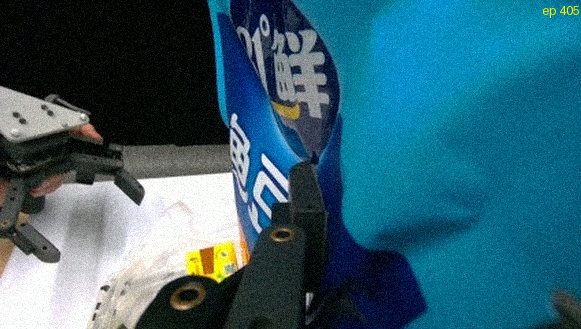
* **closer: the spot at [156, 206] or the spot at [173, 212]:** the spot at [173, 212]
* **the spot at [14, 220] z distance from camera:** 0.252 m
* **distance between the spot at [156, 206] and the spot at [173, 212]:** 0.088 m
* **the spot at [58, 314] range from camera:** 0.287 m
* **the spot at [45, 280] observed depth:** 0.308 m
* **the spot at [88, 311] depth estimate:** 0.292 m
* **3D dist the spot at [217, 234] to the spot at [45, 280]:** 0.188 m
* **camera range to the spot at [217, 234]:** 0.300 m
